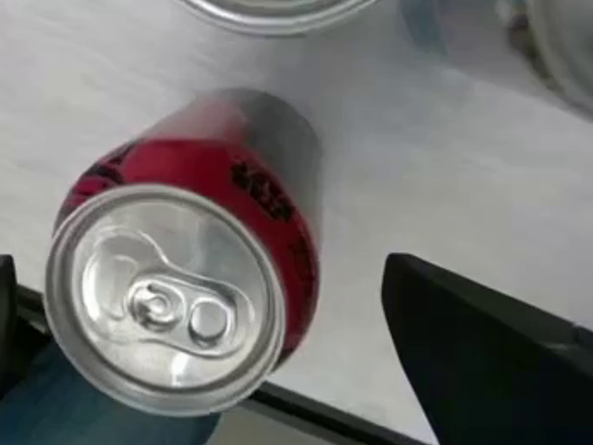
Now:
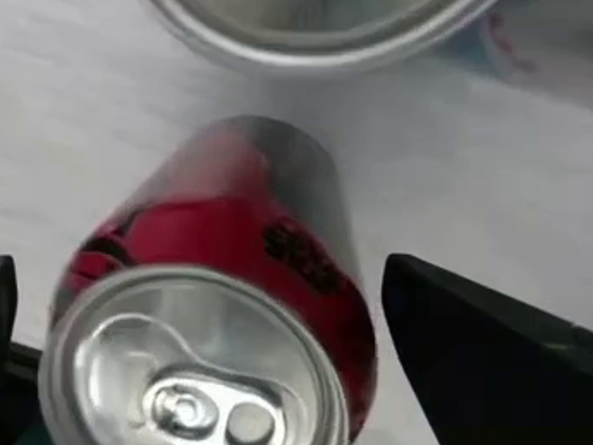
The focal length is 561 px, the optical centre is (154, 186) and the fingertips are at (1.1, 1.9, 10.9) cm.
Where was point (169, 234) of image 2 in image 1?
[156, 162]
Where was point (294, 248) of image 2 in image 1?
[256, 182]
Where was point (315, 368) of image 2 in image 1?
[264, 279]
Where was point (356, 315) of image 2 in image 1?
[302, 241]
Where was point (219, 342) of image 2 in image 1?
[189, 252]
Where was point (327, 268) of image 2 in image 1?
[281, 201]
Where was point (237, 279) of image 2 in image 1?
[206, 199]
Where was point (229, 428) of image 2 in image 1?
[191, 323]
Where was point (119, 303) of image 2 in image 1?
[111, 214]
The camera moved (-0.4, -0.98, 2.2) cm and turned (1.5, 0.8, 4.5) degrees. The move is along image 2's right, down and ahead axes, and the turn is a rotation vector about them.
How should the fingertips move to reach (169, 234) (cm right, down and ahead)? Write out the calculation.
Match in image 1: (156, 162)
Lens distortion: small
Corrected for the turn = (156, 162) rotated by (-1.5, -0.8, -4.5) degrees = (147, 177)
Disparity in y = 177 − 234 = -57 px
Pixels from centre = 177 − 186 = -9 px
Depth = (focal length × move down − pixels from centre × move ahead) / disparity = (561 × (-0.98) − (-9) × 2.2) / (-57) = (-549.78 − (-19.8)) / (-57) = -529.98 / (-57) = 9.3 cm
Right of the camera = (x − centre x) × depth / focal length = (169 − 154) × 9.3 / 561 = 0.2 cm
Down from the camera = (y − centre y) × depth / focal length = (234 − 186) × 9.3 / 561 = 0.8 cm
From the fingertips = (right, down, depth) − fingertips = (0.2, 0.8, 9.3) − (1.1, 1.9, 10.9) = (-0.9, -1.1, -1.6) cm
Between the fingers? maybe
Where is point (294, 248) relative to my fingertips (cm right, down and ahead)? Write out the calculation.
Match in image 1: (256, 182)
Lens distortion: small
Corrected for the turn = (256, 182) rotated by (-1.5, -0.8, -4.5) degrees = (248, 189)
Disparity in y = 189 − 248 = -59 px
Pixels from centre = 189 − 186 = 3 px
Depth = (focal length × move down − pixels from centre × move ahead) / disparity = (561 × (-0.98) − 3 × 2.2) / (-59) = (-549.78 − 6.6) / (-59) = -556.38 / (-59) = 9.4 cm
Right of the camera = (x − centre x) × depth / focal length = (294 − 154) × 9.4 / 561 = 2.3 cm
Down from the camera = (y − centre y) × depth / focal length = (248 − 186) × 9.4 / 561 = 1.0 cm
From the fingertips = (right, down, depth) − fingertips = (2.3, 1.0, 9.4) − (1.1, 1.9, 10.9) = (1.2, -0.9, -1.5) cm
Between the fingers? maybe
